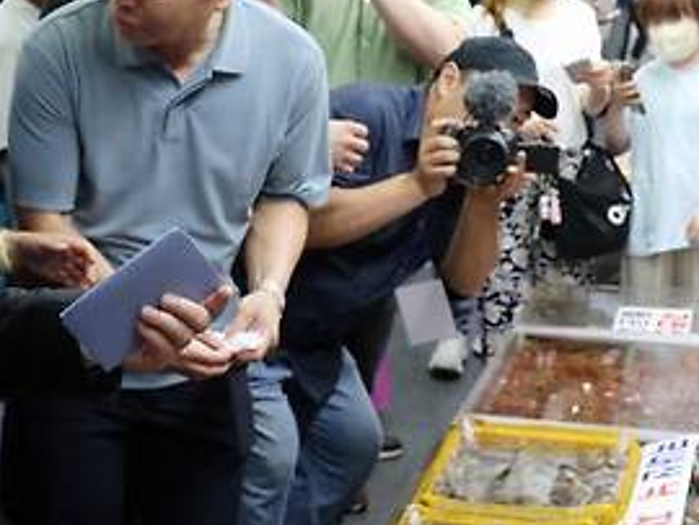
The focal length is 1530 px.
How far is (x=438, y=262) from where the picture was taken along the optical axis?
3599 millimetres

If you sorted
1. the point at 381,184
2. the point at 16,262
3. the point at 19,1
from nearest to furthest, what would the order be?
the point at 16,262, the point at 381,184, the point at 19,1

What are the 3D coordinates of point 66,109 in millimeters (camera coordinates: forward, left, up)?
(2867, 535, 289)

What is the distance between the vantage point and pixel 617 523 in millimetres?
2868

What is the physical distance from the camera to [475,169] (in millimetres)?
3122

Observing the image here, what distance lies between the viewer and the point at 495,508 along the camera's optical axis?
2.91 m

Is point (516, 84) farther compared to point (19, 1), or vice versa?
point (19, 1)

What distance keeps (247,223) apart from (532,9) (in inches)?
80.5

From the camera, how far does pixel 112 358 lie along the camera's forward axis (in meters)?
2.04

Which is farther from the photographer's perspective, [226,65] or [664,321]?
[664,321]

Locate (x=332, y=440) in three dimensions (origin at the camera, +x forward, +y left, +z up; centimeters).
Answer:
(391, 4, -45)

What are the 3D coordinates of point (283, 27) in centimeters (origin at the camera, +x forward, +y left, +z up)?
(303, 13, 46)

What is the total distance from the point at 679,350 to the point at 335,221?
0.97 meters

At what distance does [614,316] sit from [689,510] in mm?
1080

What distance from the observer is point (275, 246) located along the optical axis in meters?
3.02

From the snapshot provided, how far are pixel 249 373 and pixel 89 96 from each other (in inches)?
28.2

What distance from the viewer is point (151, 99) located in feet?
9.39

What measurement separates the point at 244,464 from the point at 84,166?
2.17ft

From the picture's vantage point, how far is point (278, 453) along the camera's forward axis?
11.0 feet

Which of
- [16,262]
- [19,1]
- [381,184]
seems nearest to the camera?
[16,262]

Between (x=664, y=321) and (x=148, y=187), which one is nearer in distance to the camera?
(x=148, y=187)

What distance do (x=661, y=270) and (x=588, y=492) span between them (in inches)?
67.3

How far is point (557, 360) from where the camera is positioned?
3.71 metres
